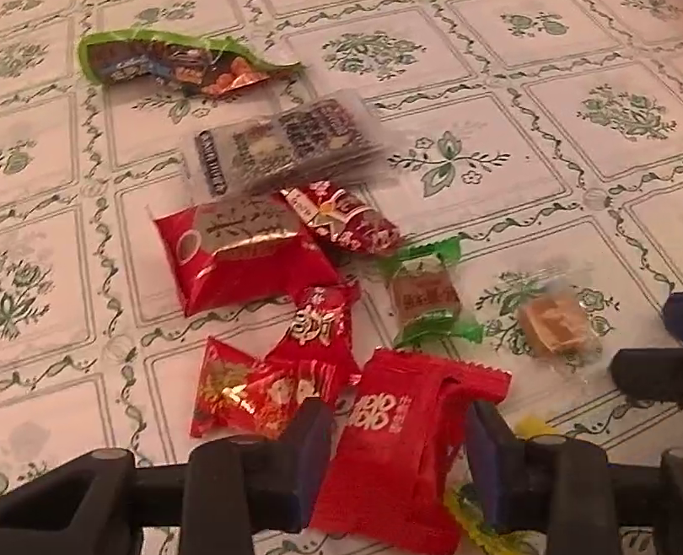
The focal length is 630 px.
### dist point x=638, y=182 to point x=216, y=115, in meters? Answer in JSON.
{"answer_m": 0.199}

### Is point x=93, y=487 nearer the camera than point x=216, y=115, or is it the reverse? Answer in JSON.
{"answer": "point x=93, y=487"}

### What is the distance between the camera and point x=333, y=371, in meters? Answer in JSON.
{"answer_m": 0.194}

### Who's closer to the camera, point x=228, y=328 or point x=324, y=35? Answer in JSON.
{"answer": "point x=228, y=328"}

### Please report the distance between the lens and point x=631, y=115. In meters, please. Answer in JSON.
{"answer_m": 0.283}

